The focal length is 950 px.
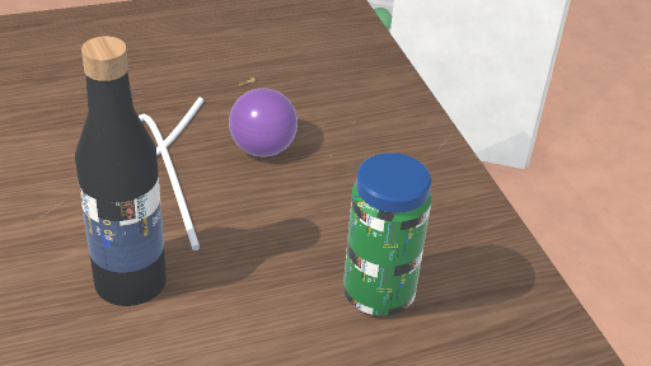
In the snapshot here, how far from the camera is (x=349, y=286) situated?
2.577ft

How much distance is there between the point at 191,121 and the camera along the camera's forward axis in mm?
978

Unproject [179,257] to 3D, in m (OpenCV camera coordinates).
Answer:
(-0.127, 0.065, 0.831)

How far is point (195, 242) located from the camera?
0.837 m

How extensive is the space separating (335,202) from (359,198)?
0.555 ft

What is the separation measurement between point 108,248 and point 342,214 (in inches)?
9.19

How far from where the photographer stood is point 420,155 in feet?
3.138

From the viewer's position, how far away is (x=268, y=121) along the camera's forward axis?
896 mm

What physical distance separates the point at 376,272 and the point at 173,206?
0.226m

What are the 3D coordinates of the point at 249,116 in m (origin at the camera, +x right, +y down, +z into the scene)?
(-0.071, -0.063, 0.897)

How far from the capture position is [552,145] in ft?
7.401

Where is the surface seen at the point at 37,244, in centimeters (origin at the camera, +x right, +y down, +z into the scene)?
(-25.1, 5.4, 83.4)

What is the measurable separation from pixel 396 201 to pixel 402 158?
1.94 inches

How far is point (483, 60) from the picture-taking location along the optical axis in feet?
6.632

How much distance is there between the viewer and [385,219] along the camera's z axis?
0.715 metres

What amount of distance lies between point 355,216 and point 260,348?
13.2cm

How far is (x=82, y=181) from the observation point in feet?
2.333
